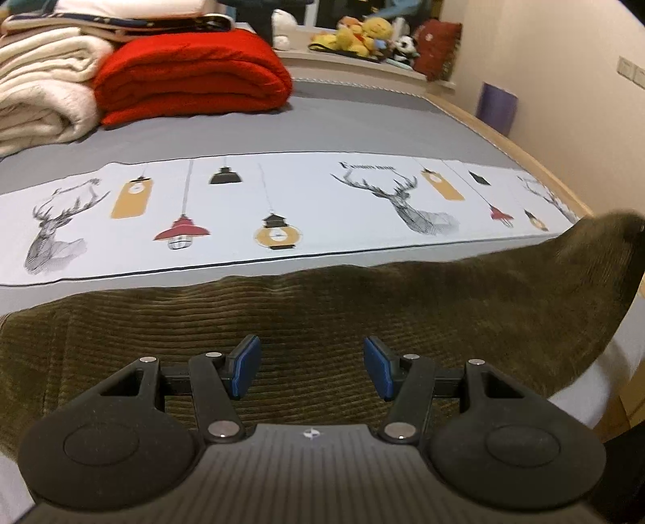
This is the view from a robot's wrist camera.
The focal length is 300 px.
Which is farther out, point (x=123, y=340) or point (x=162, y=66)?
Point (x=162, y=66).
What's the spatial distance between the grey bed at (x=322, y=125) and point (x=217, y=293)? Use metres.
0.626 meters.
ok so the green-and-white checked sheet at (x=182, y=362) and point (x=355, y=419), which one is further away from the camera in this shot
No green-and-white checked sheet in view.
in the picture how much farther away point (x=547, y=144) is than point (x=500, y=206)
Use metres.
0.400 meters.
